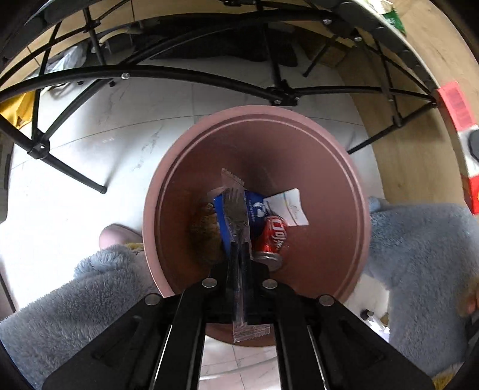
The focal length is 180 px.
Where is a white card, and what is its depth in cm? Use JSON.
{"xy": [289, 206], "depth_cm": 33.8}
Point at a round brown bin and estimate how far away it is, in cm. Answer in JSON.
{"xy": [314, 192], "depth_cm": 27.9}
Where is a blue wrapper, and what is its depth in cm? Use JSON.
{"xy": [254, 206], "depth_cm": 38.9}
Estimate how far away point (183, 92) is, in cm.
52.5
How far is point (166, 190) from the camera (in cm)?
15.7
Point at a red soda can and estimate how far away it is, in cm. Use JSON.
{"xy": [271, 240], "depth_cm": 32.1}
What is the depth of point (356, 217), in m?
0.205
